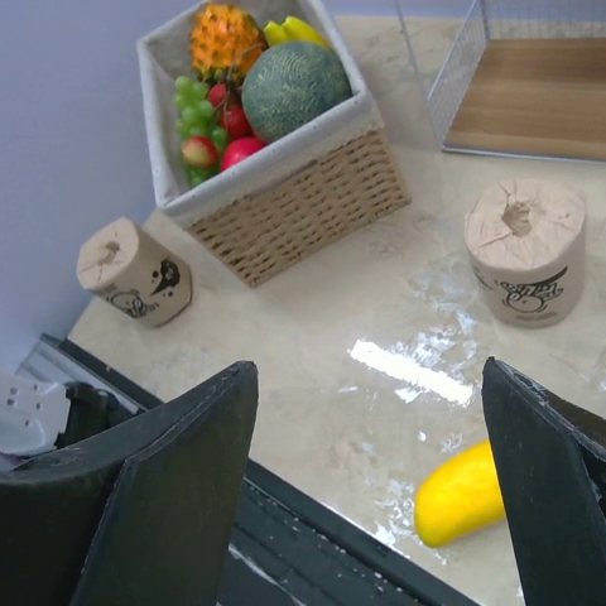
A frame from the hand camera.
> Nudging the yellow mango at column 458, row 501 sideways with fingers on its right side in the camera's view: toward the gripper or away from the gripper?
Toward the gripper
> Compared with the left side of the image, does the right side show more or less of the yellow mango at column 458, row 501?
More
